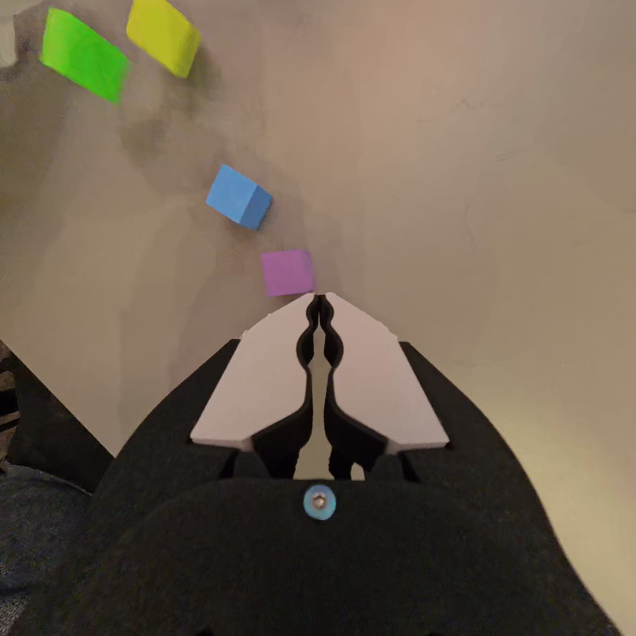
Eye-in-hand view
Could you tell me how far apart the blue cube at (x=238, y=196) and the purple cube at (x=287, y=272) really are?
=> about 5.2 cm
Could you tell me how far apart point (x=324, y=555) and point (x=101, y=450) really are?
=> about 33.9 cm
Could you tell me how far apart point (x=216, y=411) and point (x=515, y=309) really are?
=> about 17.1 cm
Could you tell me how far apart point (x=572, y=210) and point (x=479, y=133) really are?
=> about 6.6 cm
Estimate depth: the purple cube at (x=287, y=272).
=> about 15.7 cm
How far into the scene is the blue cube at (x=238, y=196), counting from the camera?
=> about 15.6 cm
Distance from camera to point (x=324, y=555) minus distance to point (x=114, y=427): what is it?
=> about -19.3 cm
